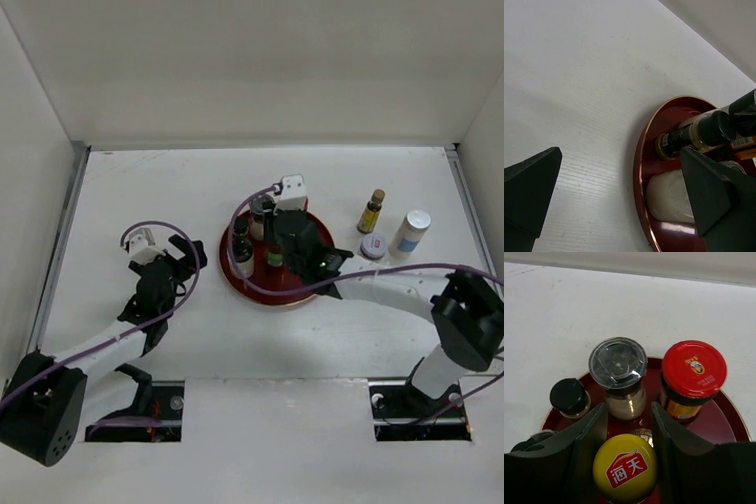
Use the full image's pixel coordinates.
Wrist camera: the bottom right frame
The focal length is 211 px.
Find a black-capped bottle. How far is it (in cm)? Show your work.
Position in the image: (569, 396)
Opposite edges: (558, 411), (583, 386)
Apparent size = sqrt((583 - 558)^2 + (411 - 386)^2) = 35 px
True size: about 3.8 cm
Distance = focal length * true size / apparent size = 211 * 3.8 / 35 = 22.9 cm
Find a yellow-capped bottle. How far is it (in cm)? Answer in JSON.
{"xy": [624, 468], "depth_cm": 9.3}
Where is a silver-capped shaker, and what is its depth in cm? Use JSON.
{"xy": [617, 365], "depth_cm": 21.9}
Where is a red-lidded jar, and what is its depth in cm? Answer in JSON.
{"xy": [694, 371], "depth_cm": 20.9}
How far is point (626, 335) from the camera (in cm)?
40.4
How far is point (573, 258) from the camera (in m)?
0.516
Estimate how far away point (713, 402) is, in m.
0.335
